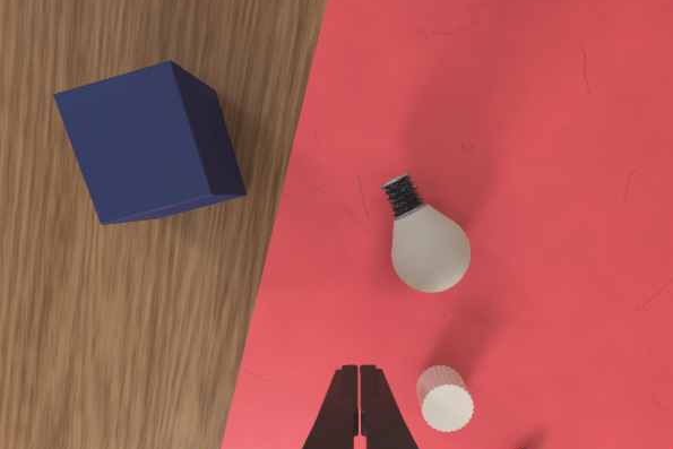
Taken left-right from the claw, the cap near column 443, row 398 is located 34 millimetres to the right.
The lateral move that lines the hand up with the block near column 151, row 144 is 67 millimetres to the left.
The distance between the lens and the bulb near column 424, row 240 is 139 millimetres.
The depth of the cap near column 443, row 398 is 160 millimetres.
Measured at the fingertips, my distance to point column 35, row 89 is 174 millimetres.
